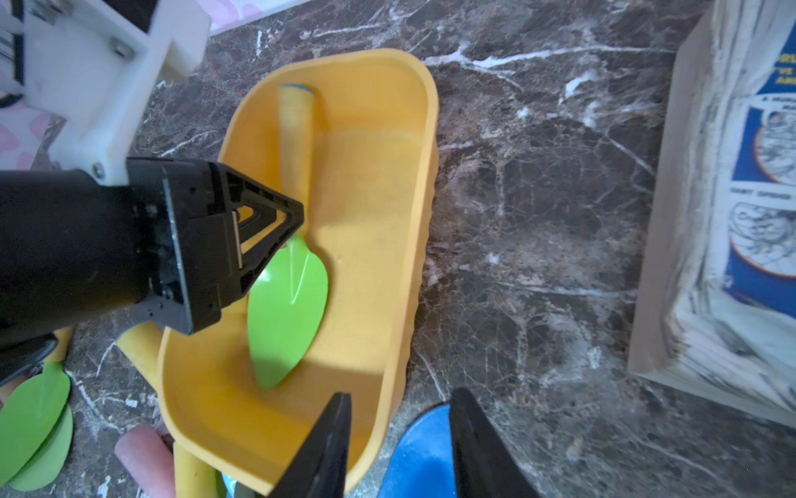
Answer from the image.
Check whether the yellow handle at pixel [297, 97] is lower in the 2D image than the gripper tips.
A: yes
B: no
B: no
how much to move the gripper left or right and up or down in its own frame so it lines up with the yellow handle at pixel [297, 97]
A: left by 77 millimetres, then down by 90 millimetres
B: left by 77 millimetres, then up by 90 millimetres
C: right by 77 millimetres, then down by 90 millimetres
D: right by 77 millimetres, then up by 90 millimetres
B: left by 77 millimetres, then up by 90 millimetres
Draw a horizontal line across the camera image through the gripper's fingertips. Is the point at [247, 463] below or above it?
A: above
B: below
B: below
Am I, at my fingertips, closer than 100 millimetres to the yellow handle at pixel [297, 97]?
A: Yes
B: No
B: No
